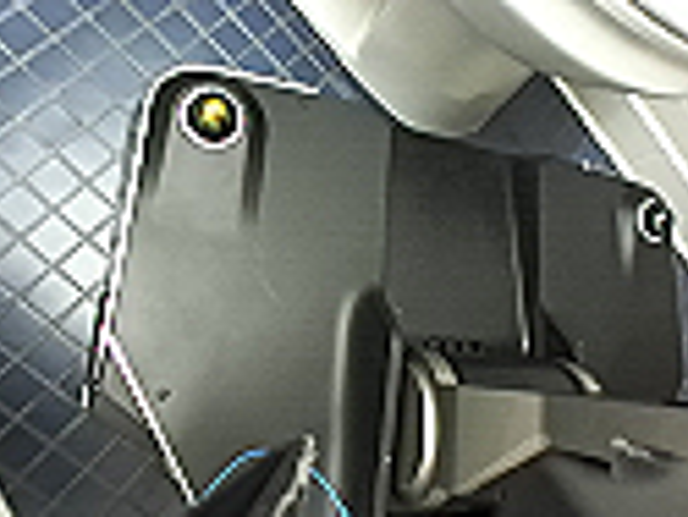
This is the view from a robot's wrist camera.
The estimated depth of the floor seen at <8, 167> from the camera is 419 mm.
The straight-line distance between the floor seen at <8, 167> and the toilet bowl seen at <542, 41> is 448 mm.
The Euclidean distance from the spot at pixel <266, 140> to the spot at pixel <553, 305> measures 341 mm.
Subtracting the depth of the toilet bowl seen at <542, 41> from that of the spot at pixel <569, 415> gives -140 mm.
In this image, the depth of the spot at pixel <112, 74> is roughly 457 mm.
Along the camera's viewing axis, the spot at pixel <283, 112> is 471 mm out.
